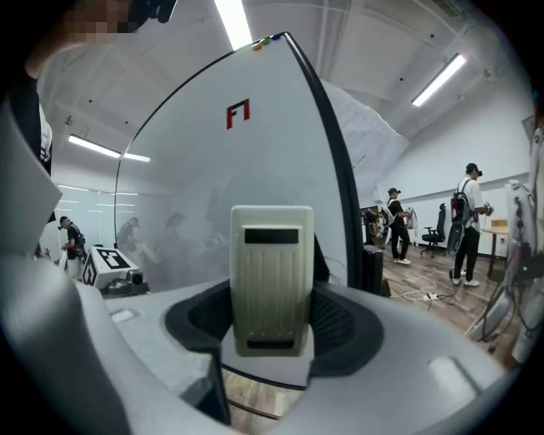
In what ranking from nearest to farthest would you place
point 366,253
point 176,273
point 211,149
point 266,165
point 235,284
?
point 235,284, point 366,253, point 266,165, point 211,149, point 176,273

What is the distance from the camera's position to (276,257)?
7.3 centimetres

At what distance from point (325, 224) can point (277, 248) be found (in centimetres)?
9.3

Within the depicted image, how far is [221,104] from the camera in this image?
0.206 metres

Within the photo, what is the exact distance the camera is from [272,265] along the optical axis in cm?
7.3

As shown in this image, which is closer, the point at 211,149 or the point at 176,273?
the point at 211,149

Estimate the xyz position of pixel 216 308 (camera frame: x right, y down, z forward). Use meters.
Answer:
(-0.033, 0.054, 0.061)

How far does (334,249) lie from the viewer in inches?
5.55

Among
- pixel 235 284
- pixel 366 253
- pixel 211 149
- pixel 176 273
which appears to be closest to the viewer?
pixel 235 284

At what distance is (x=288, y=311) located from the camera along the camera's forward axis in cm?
7.0

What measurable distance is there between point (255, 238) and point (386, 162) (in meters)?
0.227

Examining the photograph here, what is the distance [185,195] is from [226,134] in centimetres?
14.1

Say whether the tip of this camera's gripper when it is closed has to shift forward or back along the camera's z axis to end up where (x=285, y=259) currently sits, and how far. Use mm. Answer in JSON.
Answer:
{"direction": "back", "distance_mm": 33}

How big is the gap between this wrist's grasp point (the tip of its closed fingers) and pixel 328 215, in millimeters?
97

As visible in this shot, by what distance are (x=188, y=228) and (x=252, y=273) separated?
0.697 feet

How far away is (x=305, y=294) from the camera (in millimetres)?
73

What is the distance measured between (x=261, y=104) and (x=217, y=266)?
0.922ft

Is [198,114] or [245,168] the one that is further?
[198,114]

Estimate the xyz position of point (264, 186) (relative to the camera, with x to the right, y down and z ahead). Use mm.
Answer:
(-11, -40, 170)

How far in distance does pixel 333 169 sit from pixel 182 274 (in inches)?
13.39

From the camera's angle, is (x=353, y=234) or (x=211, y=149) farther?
(x=211, y=149)

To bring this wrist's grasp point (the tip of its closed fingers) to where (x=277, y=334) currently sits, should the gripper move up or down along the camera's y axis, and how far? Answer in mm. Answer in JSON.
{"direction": "down", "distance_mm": 26}

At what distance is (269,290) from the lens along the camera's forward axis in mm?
72

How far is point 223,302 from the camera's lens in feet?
0.226

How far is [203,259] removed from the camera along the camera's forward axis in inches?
8.15

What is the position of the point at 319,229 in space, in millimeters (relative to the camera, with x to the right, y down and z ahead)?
(55, 17, 147)

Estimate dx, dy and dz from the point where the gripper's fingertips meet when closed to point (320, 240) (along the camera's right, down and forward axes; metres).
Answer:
(0.064, -0.023, 0.040)
